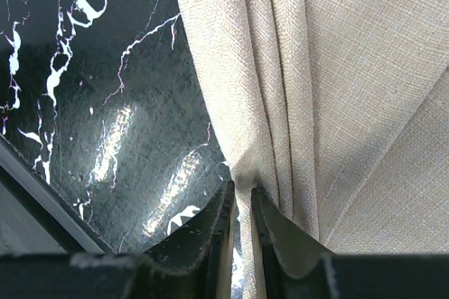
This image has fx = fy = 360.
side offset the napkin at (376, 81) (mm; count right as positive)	44
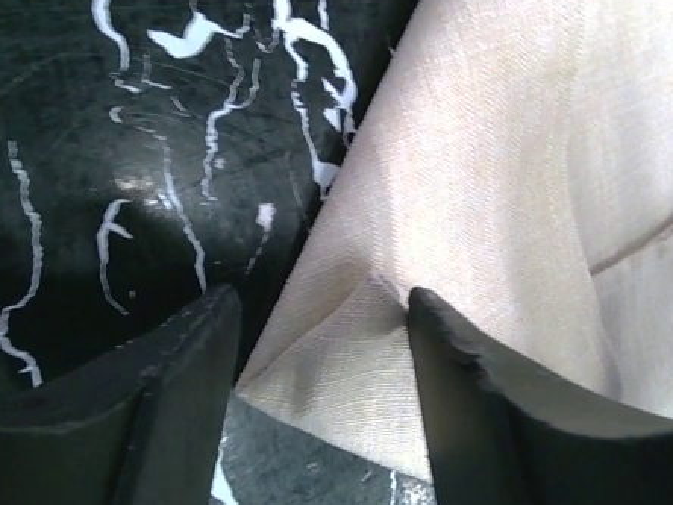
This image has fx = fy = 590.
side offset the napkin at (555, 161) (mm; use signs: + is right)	78
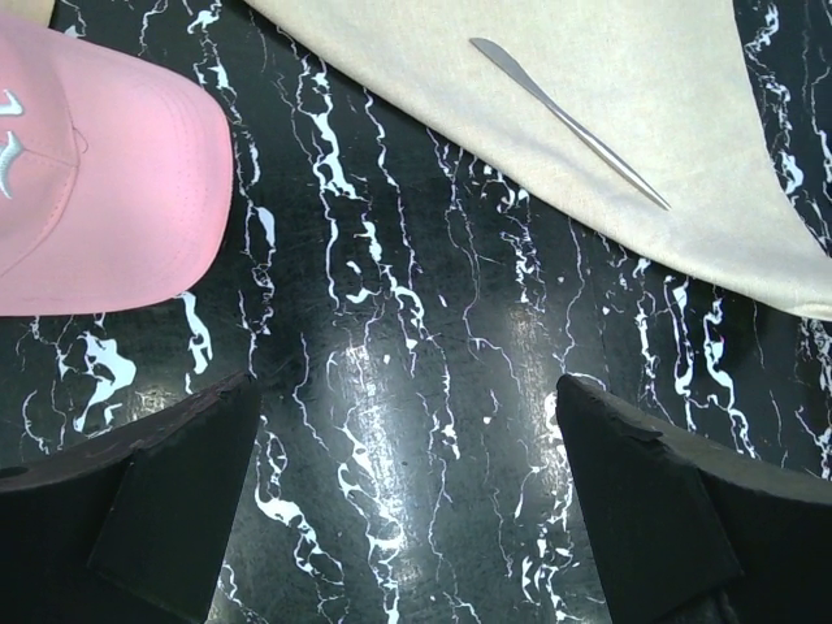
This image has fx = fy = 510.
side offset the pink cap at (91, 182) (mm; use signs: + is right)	-168
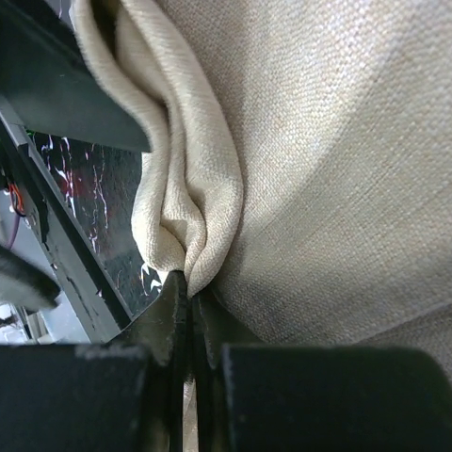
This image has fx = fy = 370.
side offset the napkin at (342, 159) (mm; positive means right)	32
